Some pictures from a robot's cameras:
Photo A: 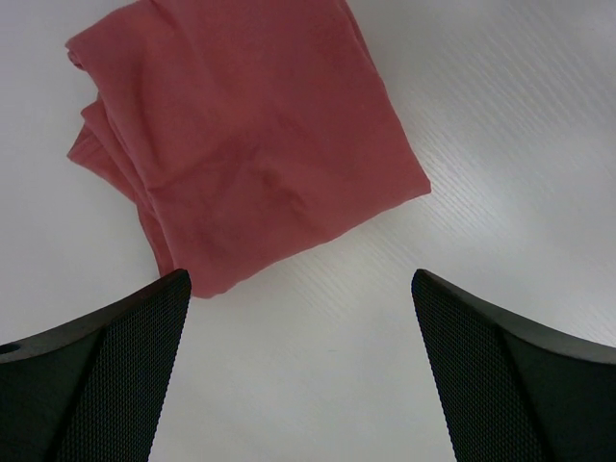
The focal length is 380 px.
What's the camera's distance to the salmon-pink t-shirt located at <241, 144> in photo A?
About 24.5cm
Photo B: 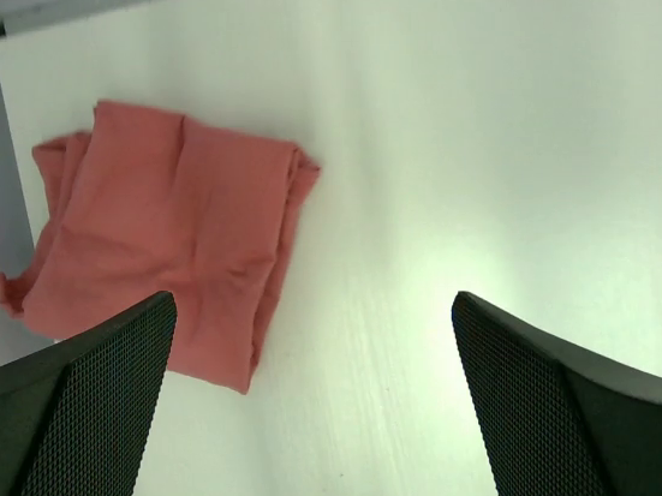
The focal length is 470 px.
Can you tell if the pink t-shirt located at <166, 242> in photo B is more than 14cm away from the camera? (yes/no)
Yes
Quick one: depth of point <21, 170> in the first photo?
About 30.8cm
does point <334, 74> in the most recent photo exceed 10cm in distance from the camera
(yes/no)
Yes
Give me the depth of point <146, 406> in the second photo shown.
About 12.3cm
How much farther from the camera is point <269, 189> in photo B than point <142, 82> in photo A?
10.3cm
